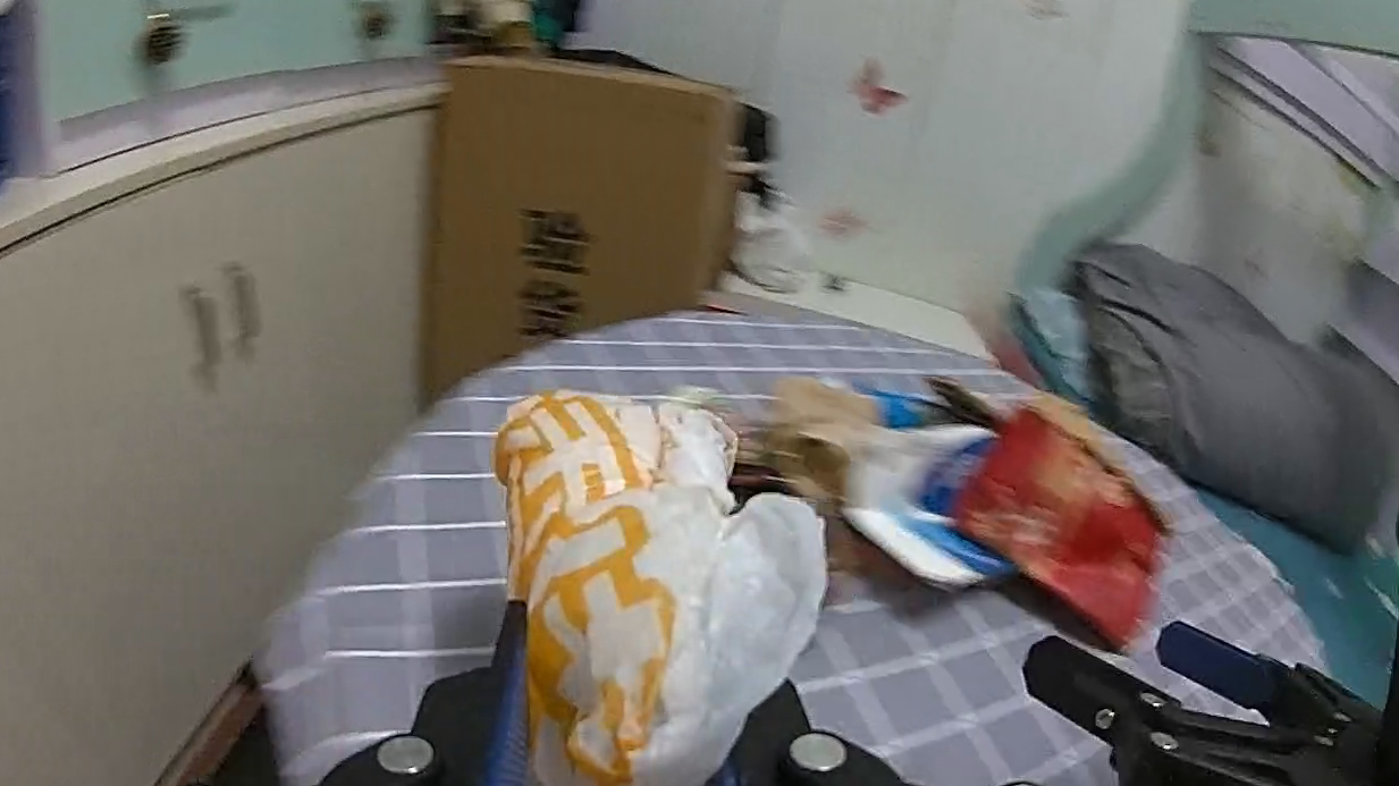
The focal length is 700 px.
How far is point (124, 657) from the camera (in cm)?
64.1
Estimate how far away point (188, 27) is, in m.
0.586
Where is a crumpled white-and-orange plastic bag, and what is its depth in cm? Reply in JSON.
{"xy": [645, 584], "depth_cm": 9.5}
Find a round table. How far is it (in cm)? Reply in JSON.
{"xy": [928, 709], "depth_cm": 23.7}
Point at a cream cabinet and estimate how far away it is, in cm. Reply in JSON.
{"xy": [32, 414], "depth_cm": 46.8}
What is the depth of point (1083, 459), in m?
0.291
